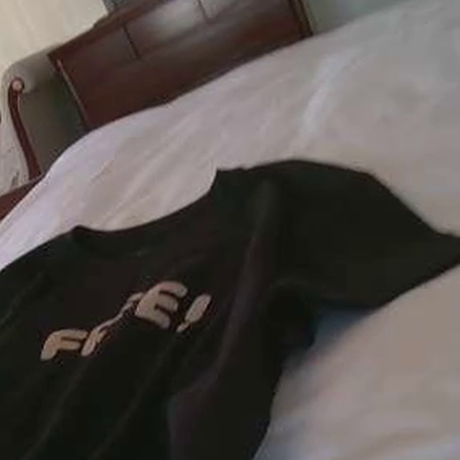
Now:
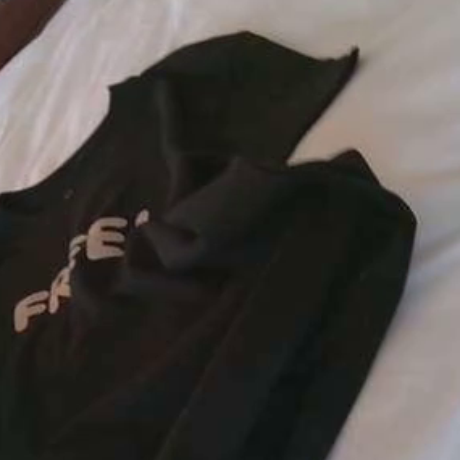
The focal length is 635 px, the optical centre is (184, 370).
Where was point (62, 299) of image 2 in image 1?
[98, 345]
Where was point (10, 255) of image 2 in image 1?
[63, 285]
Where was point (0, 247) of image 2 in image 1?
[57, 274]
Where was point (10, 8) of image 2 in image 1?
[145, 73]
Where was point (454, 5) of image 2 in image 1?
out of view
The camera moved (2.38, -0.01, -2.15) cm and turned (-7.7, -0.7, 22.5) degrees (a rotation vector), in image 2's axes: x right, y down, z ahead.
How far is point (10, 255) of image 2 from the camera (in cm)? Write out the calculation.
In image 1: (63, 285)
Lens distortion: small
With the camera's turn undone = (63, 285) rotated by (7.7, 0.7, -22.5) degrees = (28, 252)
Parallax in x = 28 - 10 = 18 px
Pixels from centre = 28 - 184 = -156 px
Depth = (focal length × move right - pixels from centre × move ahead) / parallax = (635 × 2.38 - (-156) × (-2.15)) / 18 = (1511.3 - 335.4) / 18 = 1175.9 / 18 = 65.3 cm
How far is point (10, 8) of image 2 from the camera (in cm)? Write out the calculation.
In image 1: (145, 73)
Lens distortion: too large to triangulate
Depth ≈ 269.9 cm
